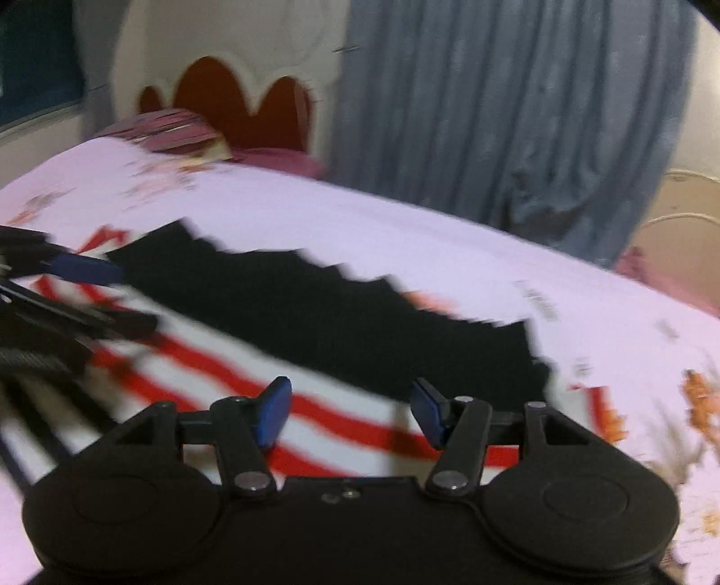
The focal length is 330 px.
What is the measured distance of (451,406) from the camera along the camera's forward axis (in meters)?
0.10

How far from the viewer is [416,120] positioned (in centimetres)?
123.0

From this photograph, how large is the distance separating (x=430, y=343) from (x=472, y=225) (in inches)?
10.22

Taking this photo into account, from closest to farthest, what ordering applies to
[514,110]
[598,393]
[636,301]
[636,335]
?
[598,393] → [636,335] → [636,301] → [514,110]

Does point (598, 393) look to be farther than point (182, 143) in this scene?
No

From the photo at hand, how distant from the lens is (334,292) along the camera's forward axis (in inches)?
10.57

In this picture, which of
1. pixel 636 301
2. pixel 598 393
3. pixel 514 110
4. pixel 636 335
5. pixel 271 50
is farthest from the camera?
pixel 271 50

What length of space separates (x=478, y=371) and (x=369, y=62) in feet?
4.69

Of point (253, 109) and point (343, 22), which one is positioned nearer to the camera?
point (343, 22)

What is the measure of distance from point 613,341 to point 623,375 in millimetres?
48

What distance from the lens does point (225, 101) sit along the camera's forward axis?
1456 millimetres

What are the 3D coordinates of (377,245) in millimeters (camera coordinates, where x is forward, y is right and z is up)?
(347, 25, 65)

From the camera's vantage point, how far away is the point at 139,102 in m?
1.60

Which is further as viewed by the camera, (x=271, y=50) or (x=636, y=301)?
(x=271, y=50)

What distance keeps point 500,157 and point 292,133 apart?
3.174 feet

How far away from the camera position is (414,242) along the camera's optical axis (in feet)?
1.19

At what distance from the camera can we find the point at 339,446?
0.525ft

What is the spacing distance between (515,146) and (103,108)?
229.2cm

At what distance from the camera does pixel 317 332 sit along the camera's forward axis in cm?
23.0

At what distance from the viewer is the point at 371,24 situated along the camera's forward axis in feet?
3.42

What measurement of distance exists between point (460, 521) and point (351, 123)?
5.035 feet

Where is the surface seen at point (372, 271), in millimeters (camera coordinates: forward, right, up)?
(309, 18, 34)

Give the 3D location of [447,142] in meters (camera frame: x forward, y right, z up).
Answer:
(1.235, 0.390, 0.686)
